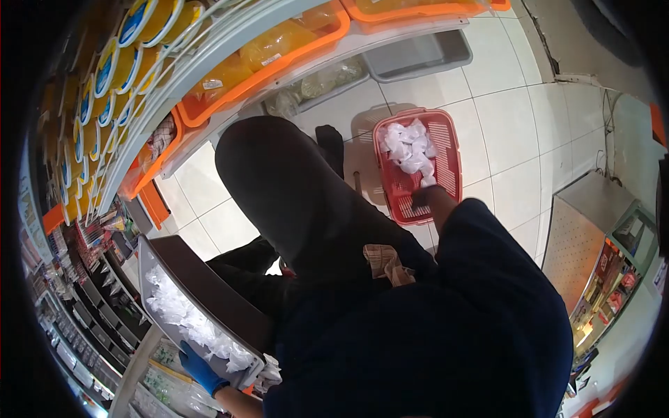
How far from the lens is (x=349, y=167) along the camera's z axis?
2.928 feet

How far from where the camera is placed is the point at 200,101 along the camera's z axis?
28.2 centimetres

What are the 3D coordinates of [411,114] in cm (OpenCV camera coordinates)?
(21.2, -30.9, 62.7)

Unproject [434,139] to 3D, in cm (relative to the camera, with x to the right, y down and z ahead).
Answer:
(35.5, -28.0, 78.0)

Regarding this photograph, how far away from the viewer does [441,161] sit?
805 mm

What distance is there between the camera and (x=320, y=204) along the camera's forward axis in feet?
1.075

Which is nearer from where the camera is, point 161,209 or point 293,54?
point 293,54

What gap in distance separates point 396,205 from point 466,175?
0.396 meters

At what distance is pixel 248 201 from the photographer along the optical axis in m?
0.342

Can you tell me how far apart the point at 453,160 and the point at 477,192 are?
0.367m

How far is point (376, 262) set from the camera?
33.9cm

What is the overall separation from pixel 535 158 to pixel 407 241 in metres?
1.050

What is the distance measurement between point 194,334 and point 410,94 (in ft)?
3.607

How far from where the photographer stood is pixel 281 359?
0.345m

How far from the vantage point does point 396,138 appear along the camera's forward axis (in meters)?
0.797

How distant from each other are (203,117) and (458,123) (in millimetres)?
925

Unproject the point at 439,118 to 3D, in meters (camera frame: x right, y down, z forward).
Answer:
(0.331, -0.323, 0.662)

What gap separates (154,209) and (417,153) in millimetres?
1485

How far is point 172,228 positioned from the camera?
105.0 centimetres

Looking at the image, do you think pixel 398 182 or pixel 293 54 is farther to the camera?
pixel 398 182
